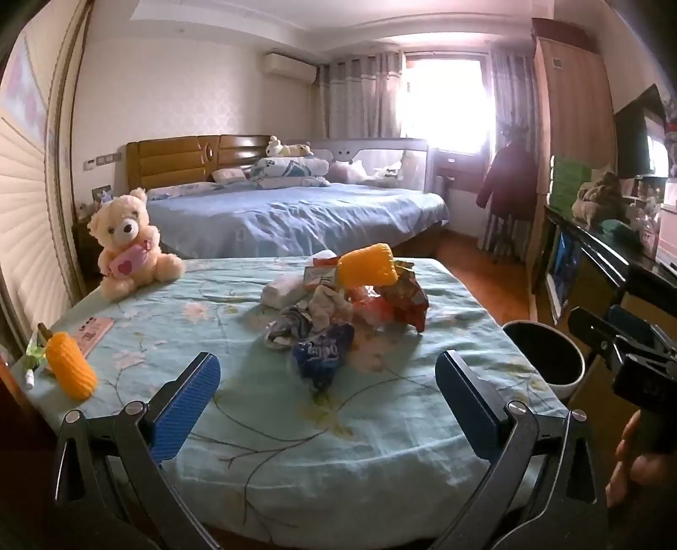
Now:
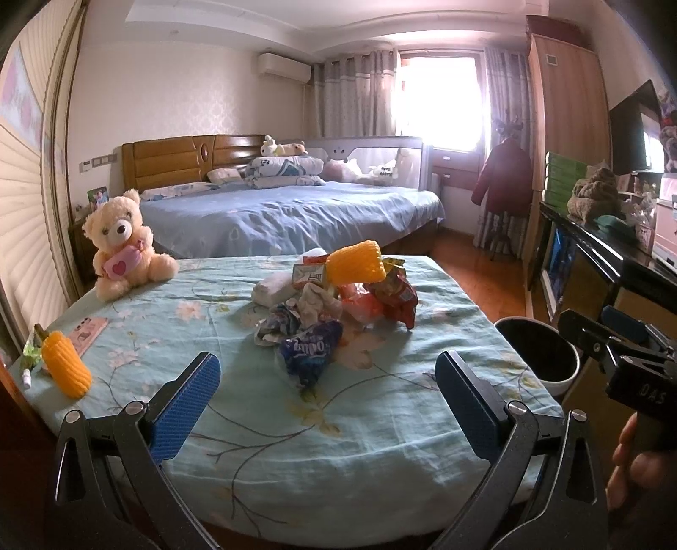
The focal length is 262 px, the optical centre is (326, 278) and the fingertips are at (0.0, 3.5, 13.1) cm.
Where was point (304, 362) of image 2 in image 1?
[318, 365]
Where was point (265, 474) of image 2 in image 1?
[279, 479]
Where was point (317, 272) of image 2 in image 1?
[328, 274]
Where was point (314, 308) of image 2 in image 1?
[325, 311]
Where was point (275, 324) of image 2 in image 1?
[286, 326]
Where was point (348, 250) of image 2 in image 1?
[360, 252]
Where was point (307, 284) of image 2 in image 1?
[319, 287]
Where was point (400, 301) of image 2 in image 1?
[411, 304]
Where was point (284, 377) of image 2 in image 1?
[297, 380]
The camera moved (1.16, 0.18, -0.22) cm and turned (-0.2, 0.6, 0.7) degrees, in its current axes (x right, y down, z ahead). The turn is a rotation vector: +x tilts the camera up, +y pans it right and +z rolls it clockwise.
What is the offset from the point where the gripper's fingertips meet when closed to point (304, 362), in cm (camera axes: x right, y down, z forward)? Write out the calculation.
Match in image 1: (318, 365)
Lens distortion: small
With the camera's turn undone = (318, 365) rotated by (0.2, -0.6, -0.7) degrees = (316, 364)
Parallax in x = 316 - 304 = 12 px
Pixels from centre = 316 - 326 = -10 px
Depth = (focal length · move right - pixels from centre · move ahead) / parallax = (262 · 1.16 - (-10) · (-0.22)) / 12 = (303.92 - 2.2) / 12 = 301.72 / 12 = 25.1 cm
Right of the camera ≈ -2.1 cm
Down from the camera ≈ 8.4 cm
From the fingertips = (right, down, depth) - fingertips = (-2.1, 8.4, 25.1) - (0.0, 3.5, 13.1) = (-2.1, 4.9, 12.0) cm
Between the fingers? no
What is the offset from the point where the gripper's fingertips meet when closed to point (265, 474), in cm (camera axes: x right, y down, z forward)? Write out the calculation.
Match in image 1: (279, 479)
Lens distortion: too large to triangulate
Depth ≈ 16.5 cm
Right of the camera ≈ -4.9 cm
Down from the camera ≈ 16.0 cm
From the fingertips = (right, down, depth) - fingertips = (-4.9, 16.0, 16.5) - (0.0, 3.5, 13.1) = (-4.9, 12.5, 3.4) cm
Between the fingers? no
